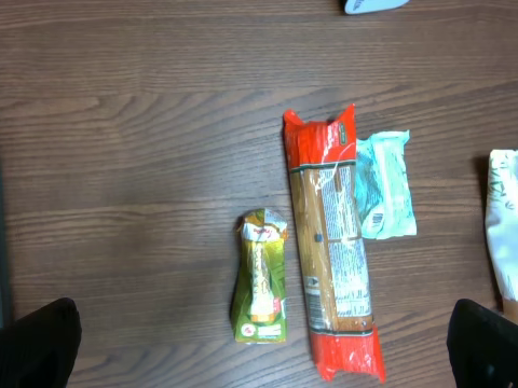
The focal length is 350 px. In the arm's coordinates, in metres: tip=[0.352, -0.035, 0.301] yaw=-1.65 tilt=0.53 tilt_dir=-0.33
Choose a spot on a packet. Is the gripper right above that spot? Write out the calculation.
Packet: pixel (319, 141)
Where the gripper would land: (216, 239)
Offset right in the picture ≈ 0.105 m
Offset up in the picture ≈ 0.107 m
Picture right, in the arm's axes = (cos(yaw), sin(yaw)) = (cos(-1.65), sin(-1.65)) = (-0.079, -0.997)
Picture up, in the arm's axes = (-sin(yaw), cos(yaw)) = (0.997, -0.079)
Move = offset right × picture right + offset up × picture up = 0.105 × (-0.079, -0.997) + 0.107 × (0.997, -0.079) = (0.098, -0.113) m
Goal = tip + move = (0.352, -0.035) + (0.098, -0.113) = (0.450, -0.148) m
Length of the move = √(0.098² + (-0.113)²) = 0.150 m
Lined up (within 0.02 m)? 0.150 ≥ 0.02, so no
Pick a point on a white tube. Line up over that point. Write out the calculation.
White tube: pixel (514, 225)
Where the gripper would land: (216, 239)
Offset right in the picture ≈ 0.354 m
Offset up in the picture ≈ 0.018 m
Picture right, in the arm's axes = (cos(yaw), sin(yaw)) = (cos(-1.65), sin(-1.65)) = (-0.079, -0.997)
Picture up, in the arm's axes = (-sin(yaw), cos(yaw)) = (0.997, -0.079)
Move = offset right × picture right + offset up × picture up = 0.354 × (-0.079, -0.997) + 0.018 × (0.997, -0.079) = (-0.010, -0.354) m
Goal = tip + move = (0.352, -0.035) + (-0.010, -0.354) = (0.342, -0.389) m
Length of the move = √((-0.010)² + (-0.354)²) = 0.354 m
Already lined up (within 0.02 m)? 0.354 ≥ 0.02, so no
